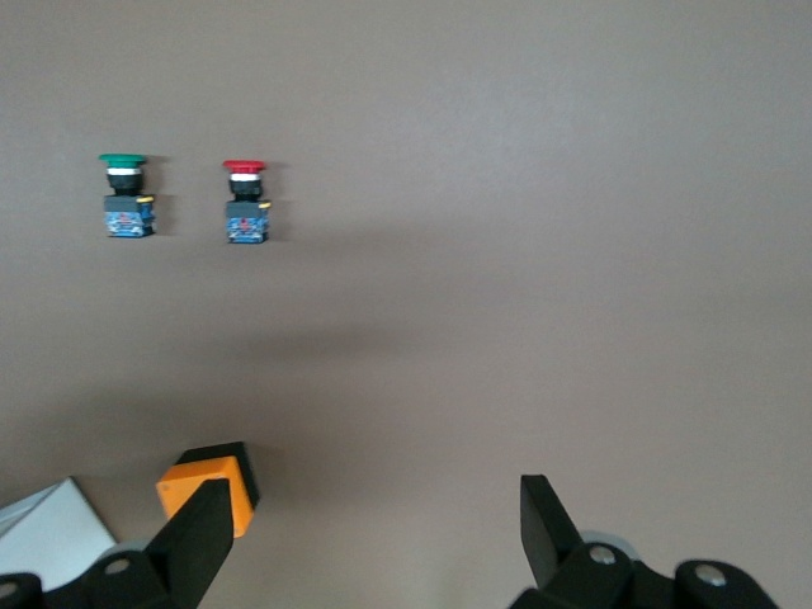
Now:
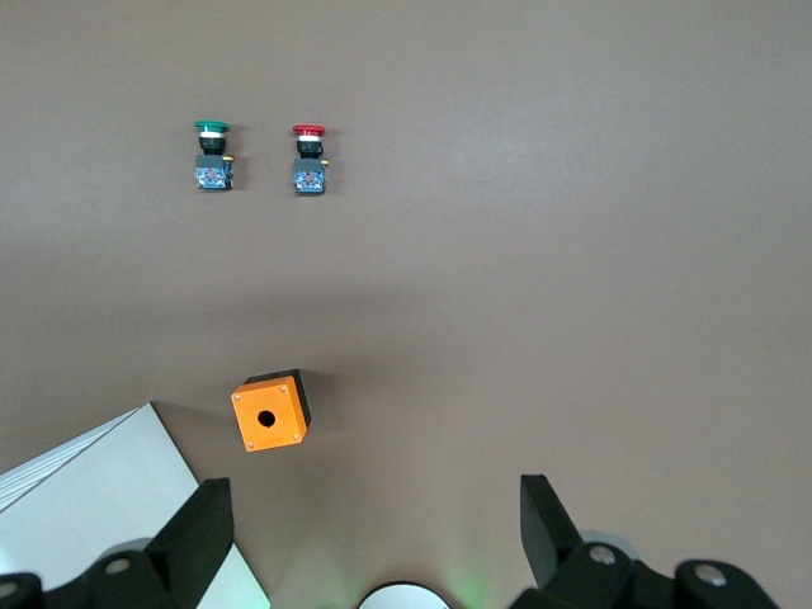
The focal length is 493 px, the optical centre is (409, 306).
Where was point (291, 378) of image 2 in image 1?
[232, 458]
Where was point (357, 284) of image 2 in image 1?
[309, 346]
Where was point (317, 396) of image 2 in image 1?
[268, 470]
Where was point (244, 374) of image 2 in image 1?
[180, 446]
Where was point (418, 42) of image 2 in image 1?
[378, 54]
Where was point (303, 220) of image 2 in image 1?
[243, 271]
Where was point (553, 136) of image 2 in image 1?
[547, 172]
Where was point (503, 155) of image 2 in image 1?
[484, 194]
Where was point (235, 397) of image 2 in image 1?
[164, 486]
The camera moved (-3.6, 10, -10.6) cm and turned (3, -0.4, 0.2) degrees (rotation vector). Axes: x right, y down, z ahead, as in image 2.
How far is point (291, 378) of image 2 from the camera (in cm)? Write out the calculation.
Same point in image 1: (232, 458)
Lens distortion: small
Corrected for the turn = (232, 458) rotated by (-3, 0.4, -0.2) degrees = (233, 487)
Parallax in y = 487 − 378 = 109 px
Pixels from centre = 487 − 306 = 181 px
Depth = (focal length × move down − pixels from centre × move ahead) / parallax = (493 × 10 − 181 × (-10.6)) / 109 = (4930 − (-1918.6)) / 109 = 6848.6 / 109 = 62.8 cm
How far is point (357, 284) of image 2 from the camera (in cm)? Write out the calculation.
Same point in image 1: (309, 346)
Lens distortion: small
Corrected for the turn = (309, 346) rotated by (-3, 0.4, -0.2) degrees = (312, 372)
Parallax in y = 372 − 284 = 88 px
Pixels from centre = 372 − 306 = 66 px
Depth = (focal length × move down − pixels from centre × move ahead) / parallax = (493 × 10 − 66 × (-10.6)) / 88 = (4930 − (-699.6)) / 88 = 5629.6 / 88 = 64.0 cm
